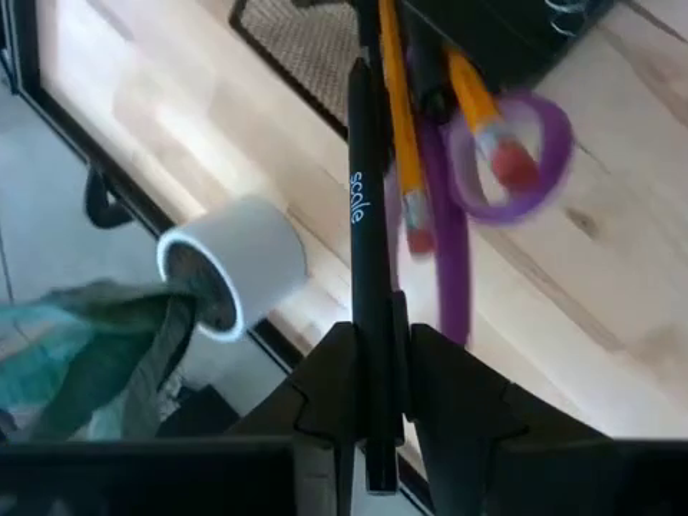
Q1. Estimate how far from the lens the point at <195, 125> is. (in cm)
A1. Estimated at 38.5 cm.

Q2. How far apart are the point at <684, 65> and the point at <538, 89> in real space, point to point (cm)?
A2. Roughly 5.7 cm.

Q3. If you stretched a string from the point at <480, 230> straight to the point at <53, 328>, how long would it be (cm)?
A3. approx 26.8 cm

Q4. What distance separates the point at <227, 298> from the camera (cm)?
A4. 34.2 cm.

